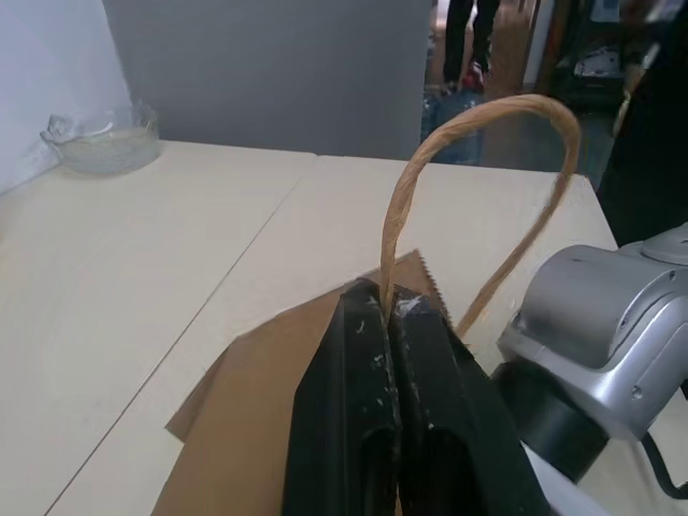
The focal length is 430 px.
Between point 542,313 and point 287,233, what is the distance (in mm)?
347

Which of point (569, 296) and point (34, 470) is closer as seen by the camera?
point (569, 296)

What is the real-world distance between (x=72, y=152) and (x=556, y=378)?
671 millimetres

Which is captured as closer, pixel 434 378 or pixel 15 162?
pixel 434 378

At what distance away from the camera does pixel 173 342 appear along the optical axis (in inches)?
14.26

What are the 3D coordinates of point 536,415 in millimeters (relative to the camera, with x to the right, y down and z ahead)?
(80, 66, 177)

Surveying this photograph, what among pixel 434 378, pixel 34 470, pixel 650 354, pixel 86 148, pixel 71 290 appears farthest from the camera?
pixel 86 148

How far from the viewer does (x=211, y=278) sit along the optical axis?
0.43 meters

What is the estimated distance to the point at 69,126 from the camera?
0.68 metres

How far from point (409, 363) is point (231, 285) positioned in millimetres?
378

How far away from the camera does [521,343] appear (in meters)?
0.20

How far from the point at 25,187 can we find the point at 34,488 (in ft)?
1.70

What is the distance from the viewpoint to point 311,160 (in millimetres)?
658

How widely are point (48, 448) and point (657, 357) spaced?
356 millimetres

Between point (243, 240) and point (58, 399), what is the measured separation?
9.26 inches

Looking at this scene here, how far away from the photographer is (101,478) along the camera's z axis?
0.877ft

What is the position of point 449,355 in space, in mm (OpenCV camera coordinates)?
(16, 15, 66)

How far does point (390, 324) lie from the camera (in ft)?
0.25

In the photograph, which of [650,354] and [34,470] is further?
[34,470]

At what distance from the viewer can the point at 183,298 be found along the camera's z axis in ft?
1.34

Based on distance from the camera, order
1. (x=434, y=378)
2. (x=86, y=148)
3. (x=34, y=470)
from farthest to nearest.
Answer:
(x=86, y=148), (x=34, y=470), (x=434, y=378)

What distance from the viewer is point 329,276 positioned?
0.43 m

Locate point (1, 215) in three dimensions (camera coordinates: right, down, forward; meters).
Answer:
(-0.458, -0.058, 0.559)
